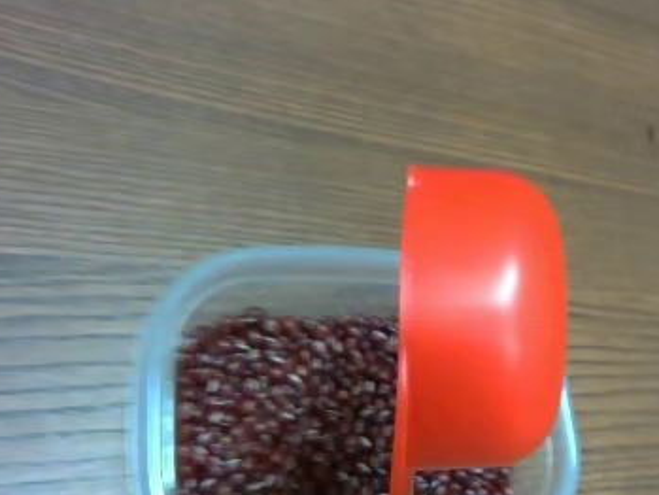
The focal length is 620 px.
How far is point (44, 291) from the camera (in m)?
0.252
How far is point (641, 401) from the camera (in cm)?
36.1
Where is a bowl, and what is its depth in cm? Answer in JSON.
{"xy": [303, 278], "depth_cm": 22.6}
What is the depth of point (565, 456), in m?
0.240
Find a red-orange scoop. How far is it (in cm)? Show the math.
Location: (484, 257)
Opposite edges: (398, 386), (559, 394)
Size in pixels = sqrt((559 - 398)**2 + (394 - 386)**2) = 161 px
Physical size ~ 2.7 cm
Depth = focal length * physical size / size in pixels = 620 * 2.7 / 161 = 10.4 cm
